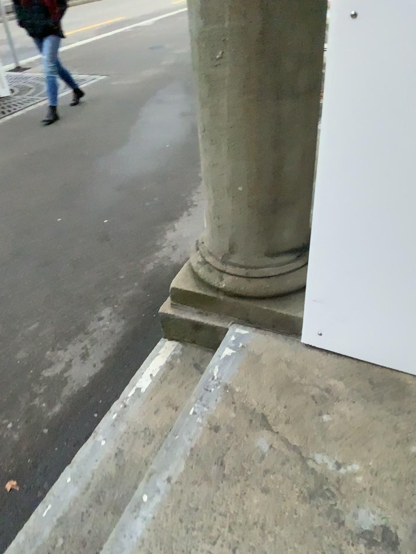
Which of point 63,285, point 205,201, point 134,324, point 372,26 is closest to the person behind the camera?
point 372,26

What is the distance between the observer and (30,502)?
1484 mm

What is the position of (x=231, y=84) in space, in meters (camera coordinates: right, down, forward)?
(0.07, -0.55, 1.35)

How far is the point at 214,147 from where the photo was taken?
1.51 m

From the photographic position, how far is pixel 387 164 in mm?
1179

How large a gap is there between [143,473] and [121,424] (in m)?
0.24

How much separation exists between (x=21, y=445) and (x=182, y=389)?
0.62 metres

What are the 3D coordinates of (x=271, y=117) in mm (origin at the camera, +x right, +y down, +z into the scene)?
(194, -470, 1393)

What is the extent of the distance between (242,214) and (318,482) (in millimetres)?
875

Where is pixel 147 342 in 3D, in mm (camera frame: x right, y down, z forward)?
(-269, 320, 2064)

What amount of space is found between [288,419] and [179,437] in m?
0.34

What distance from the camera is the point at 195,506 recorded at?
1.26m

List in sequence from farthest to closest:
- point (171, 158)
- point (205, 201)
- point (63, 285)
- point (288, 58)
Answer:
point (171, 158) > point (63, 285) > point (205, 201) > point (288, 58)

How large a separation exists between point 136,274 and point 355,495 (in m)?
1.64

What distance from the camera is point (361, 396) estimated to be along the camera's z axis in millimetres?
1493

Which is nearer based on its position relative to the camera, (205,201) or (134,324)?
(205,201)

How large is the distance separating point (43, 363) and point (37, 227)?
4.46 feet

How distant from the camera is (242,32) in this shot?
4.13ft

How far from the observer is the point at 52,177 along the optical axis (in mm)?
3791

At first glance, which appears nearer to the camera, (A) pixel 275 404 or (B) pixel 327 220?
(B) pixel 327 220

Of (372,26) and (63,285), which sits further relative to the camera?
(63,285)

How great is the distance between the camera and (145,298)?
2.36 metres

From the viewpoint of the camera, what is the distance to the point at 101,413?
175cm
